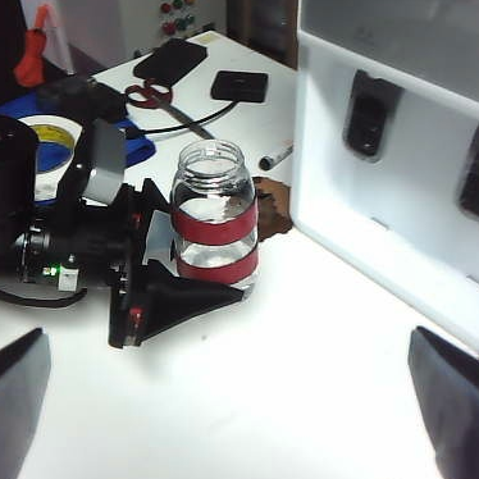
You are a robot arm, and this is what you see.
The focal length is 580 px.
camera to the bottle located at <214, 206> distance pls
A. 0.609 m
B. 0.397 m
B. 0.397 m
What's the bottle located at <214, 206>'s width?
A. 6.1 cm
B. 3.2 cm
A. 6.1 cm
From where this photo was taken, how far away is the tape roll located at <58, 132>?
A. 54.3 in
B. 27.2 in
B. 27.2 in
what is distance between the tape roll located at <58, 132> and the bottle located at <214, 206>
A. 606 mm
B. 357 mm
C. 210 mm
B. 357 mm
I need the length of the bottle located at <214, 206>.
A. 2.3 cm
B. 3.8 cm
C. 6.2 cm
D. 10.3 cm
D. 10.3 cm
